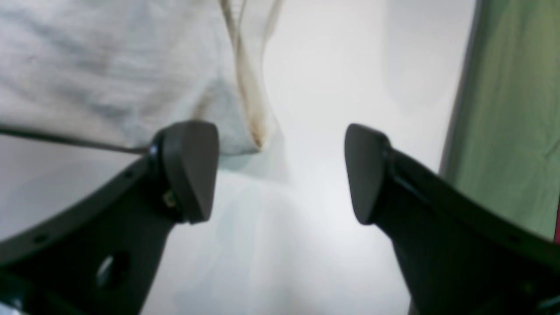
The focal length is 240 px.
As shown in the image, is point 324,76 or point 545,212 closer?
point 324,76

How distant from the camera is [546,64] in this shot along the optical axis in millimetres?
247

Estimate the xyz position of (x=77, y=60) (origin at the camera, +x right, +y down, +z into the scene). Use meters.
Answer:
(-0.123, -0.059, 0.144)

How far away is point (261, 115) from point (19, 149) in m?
0.15

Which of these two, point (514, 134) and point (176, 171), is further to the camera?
point (514, 134)

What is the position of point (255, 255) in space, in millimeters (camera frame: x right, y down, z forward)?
(-19, 73, 181)

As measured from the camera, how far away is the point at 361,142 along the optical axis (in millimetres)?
90

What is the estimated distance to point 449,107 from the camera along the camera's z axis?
0.22 metres

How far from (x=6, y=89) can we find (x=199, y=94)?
4.23 inches

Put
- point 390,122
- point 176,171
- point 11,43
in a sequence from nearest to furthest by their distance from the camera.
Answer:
point 176,171
point 11,43
point 390,122

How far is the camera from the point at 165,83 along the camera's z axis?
157mm

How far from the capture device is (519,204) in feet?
0.82

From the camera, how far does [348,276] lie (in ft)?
0.67

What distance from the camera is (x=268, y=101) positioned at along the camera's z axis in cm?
17.5

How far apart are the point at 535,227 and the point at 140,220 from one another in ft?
1.25

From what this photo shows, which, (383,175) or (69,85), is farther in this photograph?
(69,85)

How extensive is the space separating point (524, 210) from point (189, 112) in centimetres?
34.7

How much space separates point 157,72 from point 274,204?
0.12 m

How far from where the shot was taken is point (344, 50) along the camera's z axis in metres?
0.19

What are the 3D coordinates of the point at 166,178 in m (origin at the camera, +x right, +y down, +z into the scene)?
(-0.035, 0.006, 0.074)

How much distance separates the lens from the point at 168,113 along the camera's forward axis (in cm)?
15.9

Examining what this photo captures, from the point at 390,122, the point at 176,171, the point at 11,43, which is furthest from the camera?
the point at 390,122

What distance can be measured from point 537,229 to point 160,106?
39.6 cm
